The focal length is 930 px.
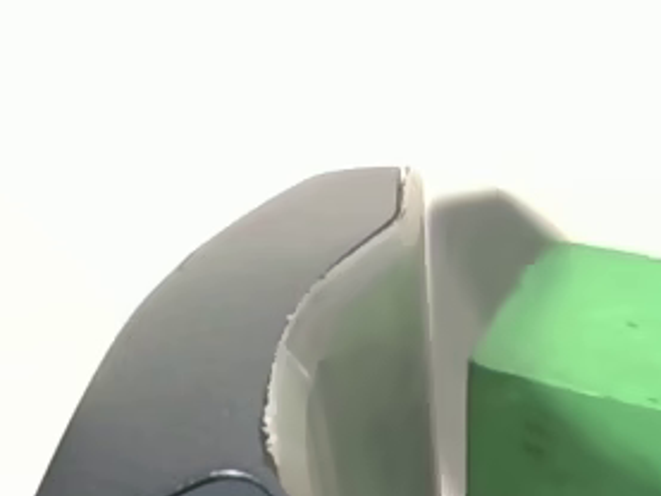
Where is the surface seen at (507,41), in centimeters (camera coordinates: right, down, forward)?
(2.7, -3.1, 14.1)

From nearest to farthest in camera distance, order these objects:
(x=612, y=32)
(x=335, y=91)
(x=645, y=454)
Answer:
(x=645, y=454)
(x=612, y=32)
(x=335, y=91)

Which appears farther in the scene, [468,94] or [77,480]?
[468,94]

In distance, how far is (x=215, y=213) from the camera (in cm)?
18.7

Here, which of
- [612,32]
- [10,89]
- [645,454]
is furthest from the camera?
[10,89]

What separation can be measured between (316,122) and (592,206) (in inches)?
1.97

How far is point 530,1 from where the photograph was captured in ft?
0.445

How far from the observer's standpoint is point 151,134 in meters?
0.184

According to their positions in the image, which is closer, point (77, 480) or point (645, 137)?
point (77, 480)

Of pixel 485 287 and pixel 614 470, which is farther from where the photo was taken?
pixel 485 287

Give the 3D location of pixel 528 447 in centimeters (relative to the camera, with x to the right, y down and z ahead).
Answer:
(2.6, 2.6, 11.9)

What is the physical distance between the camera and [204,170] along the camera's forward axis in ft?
0.597

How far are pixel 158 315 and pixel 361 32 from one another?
0.075 m

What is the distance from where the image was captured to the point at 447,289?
167mm

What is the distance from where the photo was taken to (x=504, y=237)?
15.7cm

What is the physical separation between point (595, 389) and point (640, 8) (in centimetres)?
5.5

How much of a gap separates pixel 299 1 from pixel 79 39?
0.161ft

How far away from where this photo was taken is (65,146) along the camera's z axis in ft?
0.643

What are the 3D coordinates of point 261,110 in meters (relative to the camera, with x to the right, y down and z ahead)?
(-0.012, -0.024, 0.169)

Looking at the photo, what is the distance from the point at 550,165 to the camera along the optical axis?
0.480ft

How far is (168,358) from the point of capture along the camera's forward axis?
0.088m

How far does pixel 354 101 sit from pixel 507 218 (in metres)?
0.032
